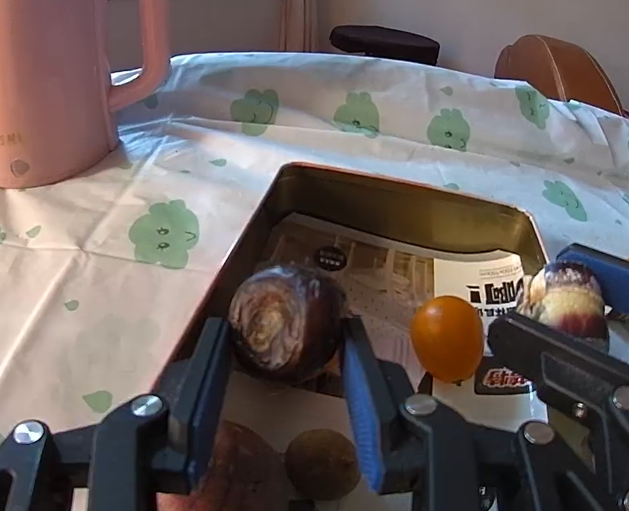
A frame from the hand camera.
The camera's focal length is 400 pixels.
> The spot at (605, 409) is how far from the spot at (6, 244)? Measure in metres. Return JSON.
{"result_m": 0.309}
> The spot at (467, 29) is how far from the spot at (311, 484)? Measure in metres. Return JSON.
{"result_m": 2.538}
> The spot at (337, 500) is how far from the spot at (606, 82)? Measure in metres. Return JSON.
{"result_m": 1.556}
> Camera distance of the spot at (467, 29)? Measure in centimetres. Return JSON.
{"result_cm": 200.4}
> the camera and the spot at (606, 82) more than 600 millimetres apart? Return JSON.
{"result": true}
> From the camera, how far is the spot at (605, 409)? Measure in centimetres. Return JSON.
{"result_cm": 7.3}
